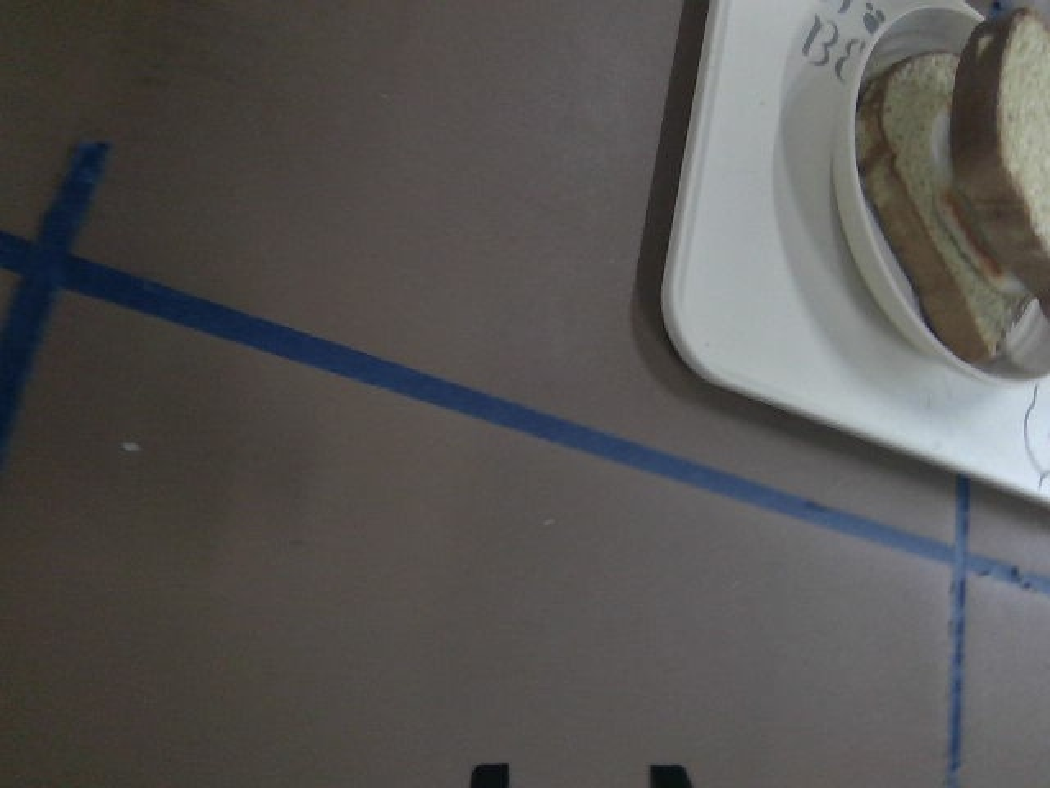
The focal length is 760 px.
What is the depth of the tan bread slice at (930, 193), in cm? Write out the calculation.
Real size ~ 14.6 cm
Opposite edges: (894, 66), (979, 361)
Apparent size = sqrt((979 - 894)**2 + (361 - 66)**2) = 307 px
Distance from the camera = focal length * real size / apparent size = 760 * 14.6 / 307 = 36.1 cm
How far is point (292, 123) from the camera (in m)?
0.253
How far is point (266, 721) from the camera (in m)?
0.226
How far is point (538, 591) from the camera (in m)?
0.272
